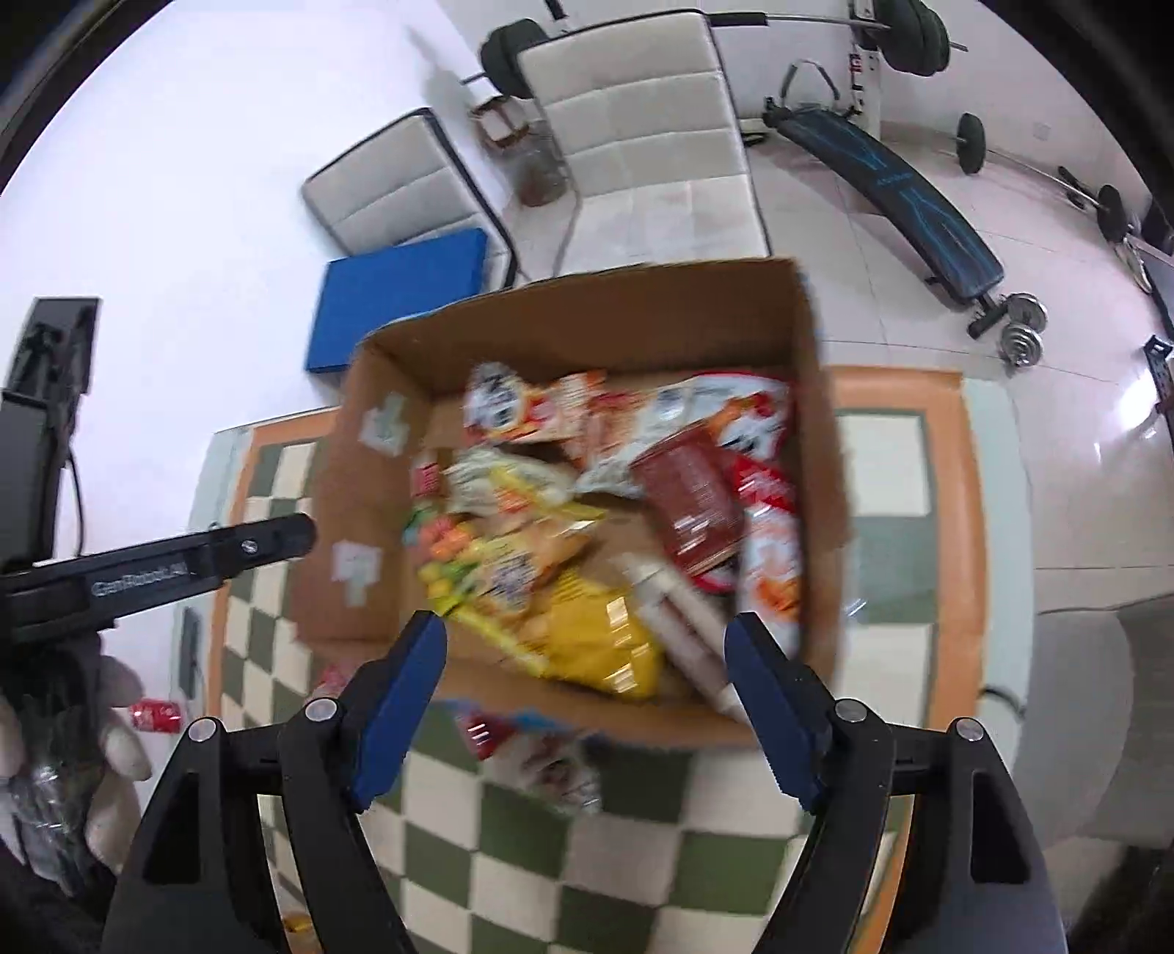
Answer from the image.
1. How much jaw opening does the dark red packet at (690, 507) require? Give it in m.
0.051
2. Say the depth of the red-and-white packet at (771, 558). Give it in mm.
229
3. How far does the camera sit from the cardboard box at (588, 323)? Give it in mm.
295
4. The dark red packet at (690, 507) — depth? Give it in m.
0.255
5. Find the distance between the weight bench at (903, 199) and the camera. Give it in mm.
867
